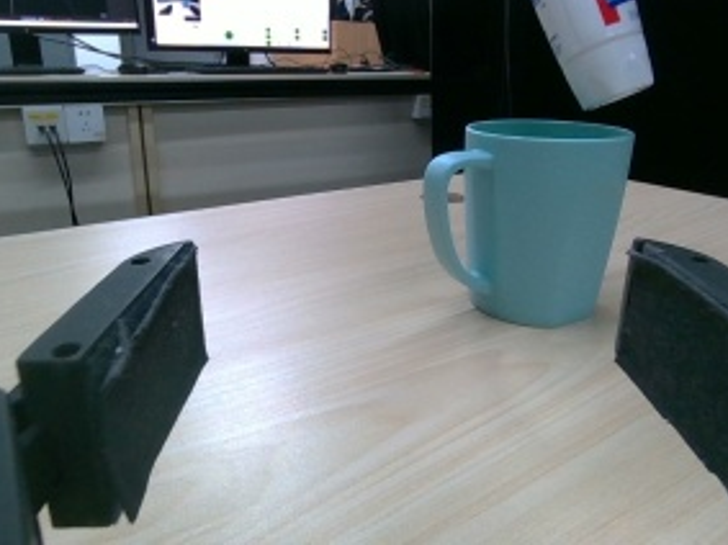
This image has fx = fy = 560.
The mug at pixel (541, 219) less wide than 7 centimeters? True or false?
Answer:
false
